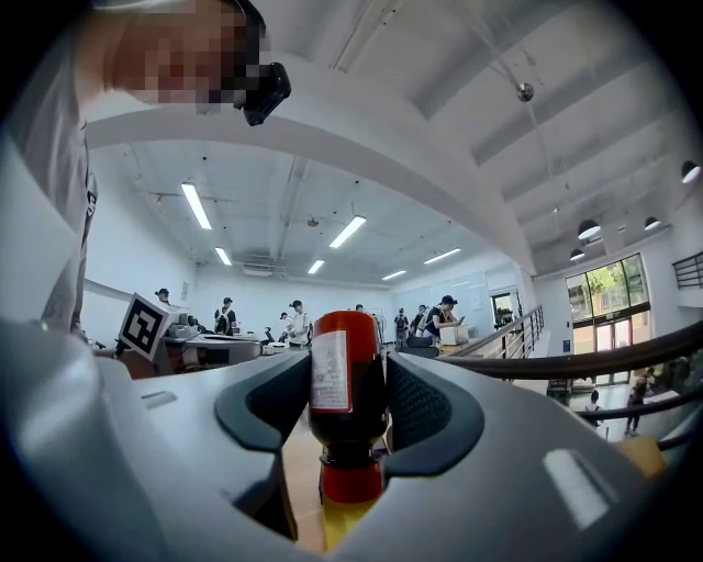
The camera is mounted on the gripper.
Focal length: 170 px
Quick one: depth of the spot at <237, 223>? Approx. 11.5 feet
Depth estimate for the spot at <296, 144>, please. Approx. 2.5 feet
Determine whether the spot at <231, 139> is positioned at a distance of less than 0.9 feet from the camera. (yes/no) No
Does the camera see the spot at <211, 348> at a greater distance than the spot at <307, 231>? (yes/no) No
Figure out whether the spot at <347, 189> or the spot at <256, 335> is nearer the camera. The spot at <347, 189>
